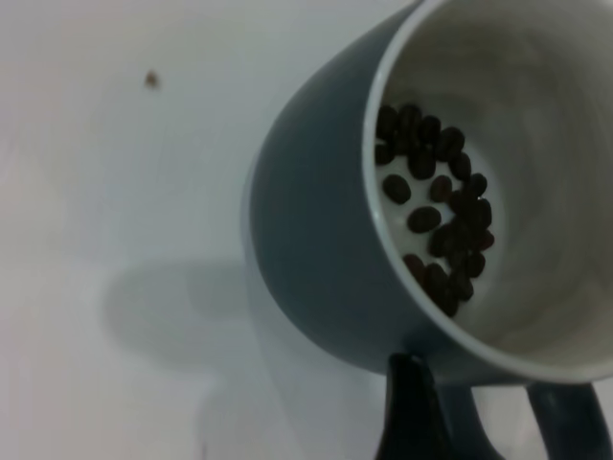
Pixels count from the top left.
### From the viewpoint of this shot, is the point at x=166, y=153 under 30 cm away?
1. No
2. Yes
2.

